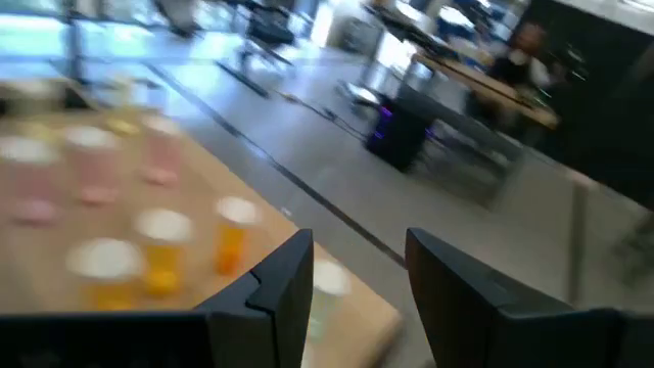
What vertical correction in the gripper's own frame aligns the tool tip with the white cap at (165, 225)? down: 3.9 cm
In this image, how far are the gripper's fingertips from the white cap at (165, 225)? approx. 14.8 cm
